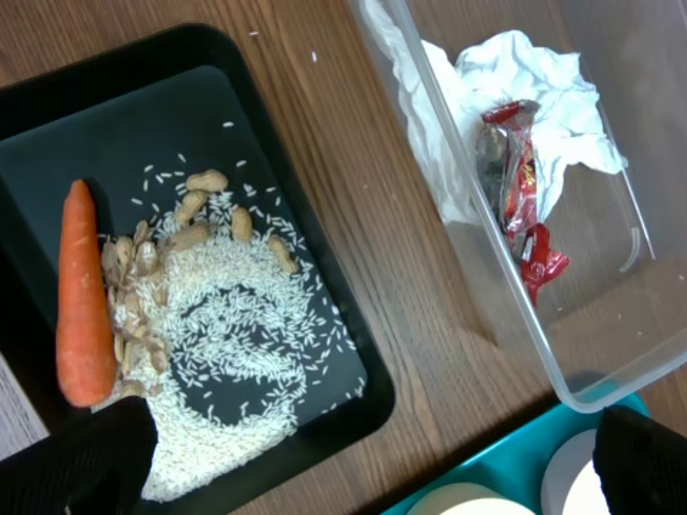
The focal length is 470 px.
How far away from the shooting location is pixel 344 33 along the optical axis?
325 mm

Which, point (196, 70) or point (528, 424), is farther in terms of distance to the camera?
point (528, 424)

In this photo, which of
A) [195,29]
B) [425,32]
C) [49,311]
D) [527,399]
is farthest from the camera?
[527,399]

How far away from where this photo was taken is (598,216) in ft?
1.199

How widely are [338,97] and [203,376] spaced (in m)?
0.212

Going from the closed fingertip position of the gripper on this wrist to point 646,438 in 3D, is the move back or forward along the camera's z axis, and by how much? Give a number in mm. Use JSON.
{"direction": "back", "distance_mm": 19}

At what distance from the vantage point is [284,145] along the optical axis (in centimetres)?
30.5

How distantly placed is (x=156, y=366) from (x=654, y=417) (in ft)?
1.330

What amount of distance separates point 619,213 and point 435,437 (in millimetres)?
235

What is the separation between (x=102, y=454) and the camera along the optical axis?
3.18 inches

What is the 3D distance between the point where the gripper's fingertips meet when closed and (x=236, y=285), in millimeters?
235

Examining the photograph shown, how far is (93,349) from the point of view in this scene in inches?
11.12

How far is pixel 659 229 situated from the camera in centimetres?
36.3

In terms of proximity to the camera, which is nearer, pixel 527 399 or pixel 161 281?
pixel 161 281

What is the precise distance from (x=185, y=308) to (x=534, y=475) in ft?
0.979

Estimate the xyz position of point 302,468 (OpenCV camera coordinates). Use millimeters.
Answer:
(-26, 137, 302)

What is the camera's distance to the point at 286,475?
0.991 ft

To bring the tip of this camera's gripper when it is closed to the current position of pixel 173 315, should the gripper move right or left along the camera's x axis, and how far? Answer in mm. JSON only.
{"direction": "left", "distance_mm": 115}

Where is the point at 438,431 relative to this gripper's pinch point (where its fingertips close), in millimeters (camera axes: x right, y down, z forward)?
(67, 99, 256)

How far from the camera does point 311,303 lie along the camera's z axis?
0.327m

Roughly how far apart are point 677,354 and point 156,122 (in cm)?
35.6

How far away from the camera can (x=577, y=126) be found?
1.092ft

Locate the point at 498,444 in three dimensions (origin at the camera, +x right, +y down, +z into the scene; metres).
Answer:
(0.121, 0.146, 0.353)

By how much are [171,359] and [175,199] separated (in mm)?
105

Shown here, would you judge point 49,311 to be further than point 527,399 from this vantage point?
No

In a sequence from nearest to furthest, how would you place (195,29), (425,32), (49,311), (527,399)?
(195,29) < (49,311) < (425,32) < (527,399)

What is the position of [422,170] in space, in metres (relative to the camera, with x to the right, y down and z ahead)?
(0.058, -0.063, 0.337)
